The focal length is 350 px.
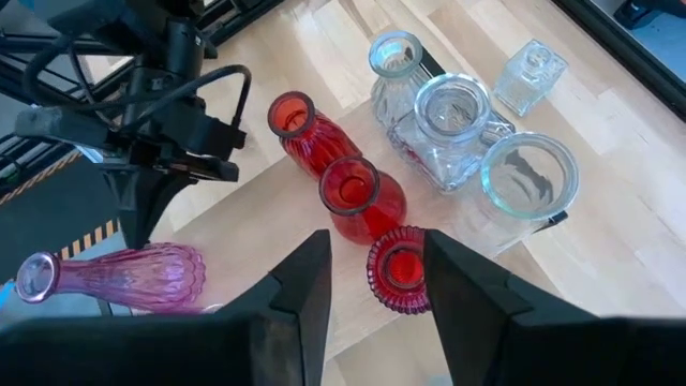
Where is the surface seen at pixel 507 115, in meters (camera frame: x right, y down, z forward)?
(0.226, -0.108, 0.480)

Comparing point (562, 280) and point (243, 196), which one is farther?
point (562, 280)

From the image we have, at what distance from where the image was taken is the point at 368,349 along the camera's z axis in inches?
17.74

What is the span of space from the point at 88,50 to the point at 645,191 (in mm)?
779

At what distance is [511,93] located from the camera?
1.482ft

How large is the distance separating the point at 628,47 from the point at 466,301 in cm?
54.7

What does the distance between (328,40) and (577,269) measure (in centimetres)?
48.4

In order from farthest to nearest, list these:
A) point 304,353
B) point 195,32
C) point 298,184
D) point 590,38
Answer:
point 590,38 > point 298,184 > point 195,32 > point 304,353

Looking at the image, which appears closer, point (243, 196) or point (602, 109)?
point (243, 196)

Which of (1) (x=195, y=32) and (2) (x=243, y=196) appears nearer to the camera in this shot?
(1) (x=195, y=32)

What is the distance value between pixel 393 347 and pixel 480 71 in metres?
0.399

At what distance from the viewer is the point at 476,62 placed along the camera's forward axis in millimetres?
506

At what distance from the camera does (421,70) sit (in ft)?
0.782

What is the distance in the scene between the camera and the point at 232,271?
36.3cm

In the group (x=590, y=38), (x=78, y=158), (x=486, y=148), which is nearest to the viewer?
(x=486, y=148)

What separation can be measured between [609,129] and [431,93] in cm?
36.0

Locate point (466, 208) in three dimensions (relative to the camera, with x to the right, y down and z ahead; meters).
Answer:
(0.113, 0.013, 0.319)

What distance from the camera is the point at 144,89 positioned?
0.288 metres

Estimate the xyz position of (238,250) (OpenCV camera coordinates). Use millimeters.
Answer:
(-109, 59, 367)

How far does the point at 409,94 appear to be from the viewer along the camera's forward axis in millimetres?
236

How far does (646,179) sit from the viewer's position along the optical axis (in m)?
0.421

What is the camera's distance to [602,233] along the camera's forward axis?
419 millimetres

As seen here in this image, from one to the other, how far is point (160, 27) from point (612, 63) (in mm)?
538
